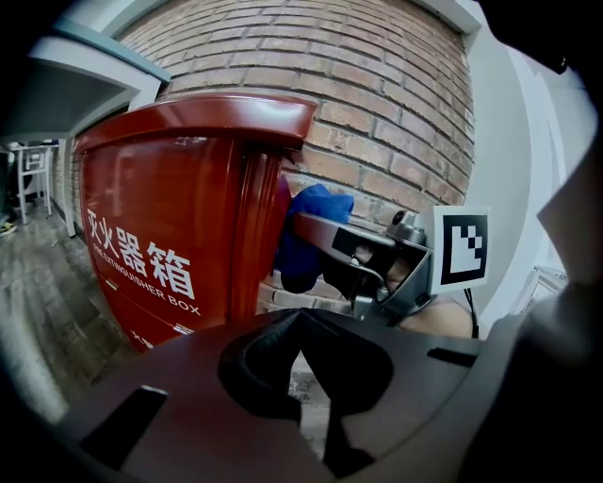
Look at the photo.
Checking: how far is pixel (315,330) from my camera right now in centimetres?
8.3
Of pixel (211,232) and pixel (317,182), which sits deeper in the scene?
pixel (317,182)
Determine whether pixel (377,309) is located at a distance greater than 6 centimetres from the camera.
Yes.
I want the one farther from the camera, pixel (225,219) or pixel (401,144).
pixel (401,144)
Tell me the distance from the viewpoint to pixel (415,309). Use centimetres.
8.6
